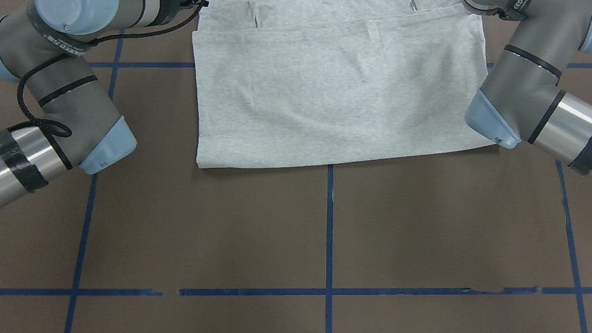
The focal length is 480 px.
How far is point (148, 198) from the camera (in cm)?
80.4
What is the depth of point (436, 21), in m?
0.925
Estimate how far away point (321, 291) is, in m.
0.759
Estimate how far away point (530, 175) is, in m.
0.827
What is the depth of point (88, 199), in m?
0.804
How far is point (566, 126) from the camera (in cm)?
54.7
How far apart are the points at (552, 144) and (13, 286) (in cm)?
82.2
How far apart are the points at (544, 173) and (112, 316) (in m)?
0.740
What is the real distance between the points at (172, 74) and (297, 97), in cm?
24.0
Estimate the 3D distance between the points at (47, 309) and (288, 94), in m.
0.510
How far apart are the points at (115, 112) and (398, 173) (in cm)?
45.2
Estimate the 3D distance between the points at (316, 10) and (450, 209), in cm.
45.1
